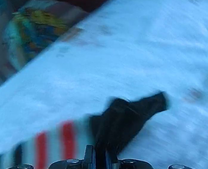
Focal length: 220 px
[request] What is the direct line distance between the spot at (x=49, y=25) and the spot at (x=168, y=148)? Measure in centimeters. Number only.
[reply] 114.3
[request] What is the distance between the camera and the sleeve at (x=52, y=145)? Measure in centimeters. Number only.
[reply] 21.7
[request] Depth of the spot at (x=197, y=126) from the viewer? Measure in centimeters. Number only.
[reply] 15.6
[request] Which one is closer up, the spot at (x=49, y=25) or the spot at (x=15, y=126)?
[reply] spot at (x=15, y=126)
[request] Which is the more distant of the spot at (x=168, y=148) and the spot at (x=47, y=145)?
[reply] spot at (x=47, y=145)
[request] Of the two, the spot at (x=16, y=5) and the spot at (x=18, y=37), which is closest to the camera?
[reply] spot at (x=18, y=37)
